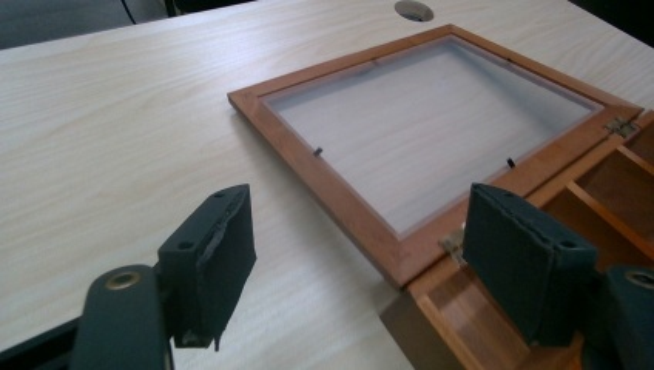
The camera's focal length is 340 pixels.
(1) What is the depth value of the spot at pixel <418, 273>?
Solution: roughly 15.8cm
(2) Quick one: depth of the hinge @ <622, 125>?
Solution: roughly 24.3cm
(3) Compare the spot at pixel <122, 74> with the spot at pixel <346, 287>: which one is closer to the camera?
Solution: the spot at pixel <346, 287>
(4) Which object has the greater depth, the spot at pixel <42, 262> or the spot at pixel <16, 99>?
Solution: the spot at pixel <16, 99>
